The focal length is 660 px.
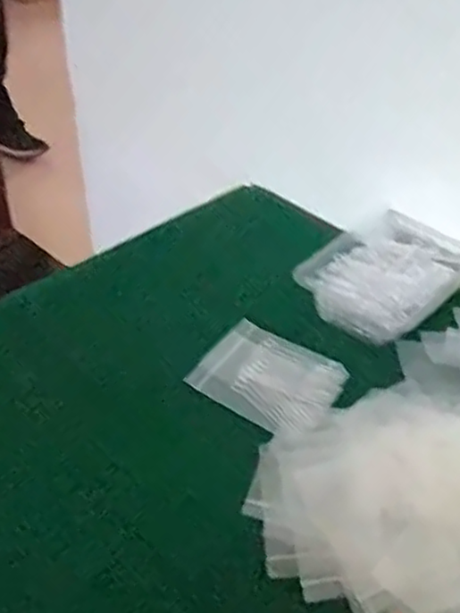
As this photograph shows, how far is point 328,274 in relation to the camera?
669 millimetres

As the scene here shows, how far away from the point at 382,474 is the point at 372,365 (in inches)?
5.50

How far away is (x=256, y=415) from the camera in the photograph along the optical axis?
22.28 inches

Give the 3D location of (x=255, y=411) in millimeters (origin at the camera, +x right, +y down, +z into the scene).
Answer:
(22, 91, 568)

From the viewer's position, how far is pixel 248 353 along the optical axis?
62.1 centimetres

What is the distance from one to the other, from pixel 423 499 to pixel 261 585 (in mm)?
137

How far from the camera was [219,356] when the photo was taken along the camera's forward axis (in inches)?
24.04

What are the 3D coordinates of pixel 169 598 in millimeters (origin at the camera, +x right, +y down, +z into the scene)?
(-43, 202, 446)

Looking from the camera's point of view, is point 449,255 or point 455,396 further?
point 449,255

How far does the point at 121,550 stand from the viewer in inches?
17.94

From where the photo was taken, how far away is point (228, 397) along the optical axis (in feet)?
1.888

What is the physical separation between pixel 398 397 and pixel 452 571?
0.518ft

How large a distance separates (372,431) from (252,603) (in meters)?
0.170

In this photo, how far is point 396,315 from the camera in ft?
2.071

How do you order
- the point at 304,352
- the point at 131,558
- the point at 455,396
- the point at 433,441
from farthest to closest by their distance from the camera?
the point at 304,352
the point at 455,396
the point at 433,441
the point at 131,558

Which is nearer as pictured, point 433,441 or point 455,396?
point 433,441

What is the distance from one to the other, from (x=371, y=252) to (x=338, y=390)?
0.173 meters

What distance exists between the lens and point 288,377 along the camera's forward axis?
0.601 meters

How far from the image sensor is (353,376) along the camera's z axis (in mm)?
608

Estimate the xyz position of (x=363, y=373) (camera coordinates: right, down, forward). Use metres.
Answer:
(0.125, 0.062, 0.610)

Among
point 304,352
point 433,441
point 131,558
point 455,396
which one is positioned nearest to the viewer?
point 131,558

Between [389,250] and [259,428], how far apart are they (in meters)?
0.259

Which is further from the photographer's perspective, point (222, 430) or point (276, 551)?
point (222, 430)
